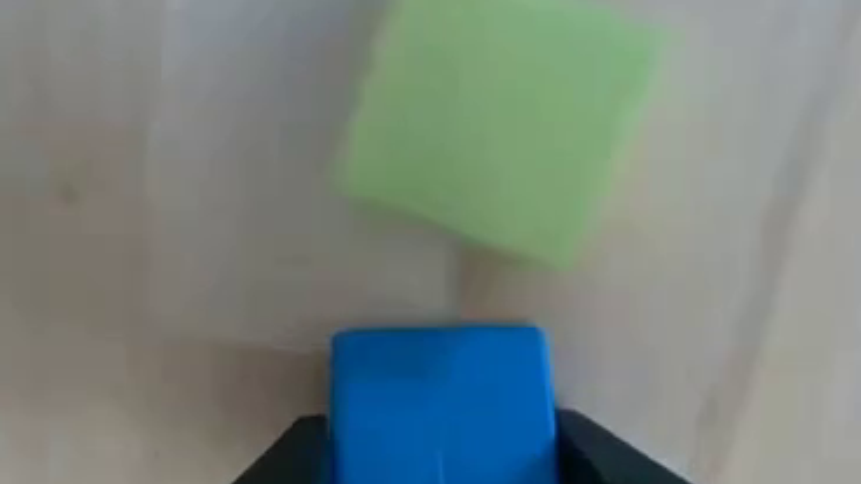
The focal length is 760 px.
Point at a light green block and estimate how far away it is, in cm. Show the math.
Location: (501, 111)
Endpoints: (372, 57), (618, 153)
Size in pixels = sqrt((618 - 372)**2 + (153 - 57)**2) = 264 px
True size ~ 3.2 cm
Distance from the camera = focal length * true size / size in pixels = 760 * 3.2 / 264 = 9.2 cm
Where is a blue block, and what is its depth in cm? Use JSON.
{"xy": [443, 478], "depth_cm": 9.4}
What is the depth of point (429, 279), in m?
0.109
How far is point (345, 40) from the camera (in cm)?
10.0
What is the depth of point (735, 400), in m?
0.112
